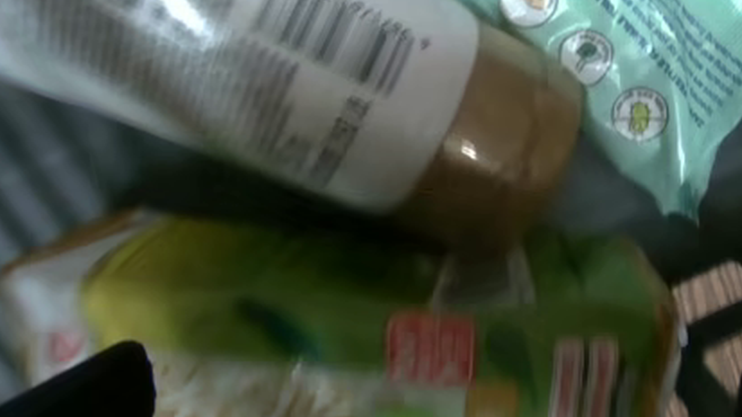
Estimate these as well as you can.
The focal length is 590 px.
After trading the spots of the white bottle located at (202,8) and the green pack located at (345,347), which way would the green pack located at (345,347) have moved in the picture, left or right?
left
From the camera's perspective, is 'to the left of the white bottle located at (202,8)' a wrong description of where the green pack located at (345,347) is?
yes
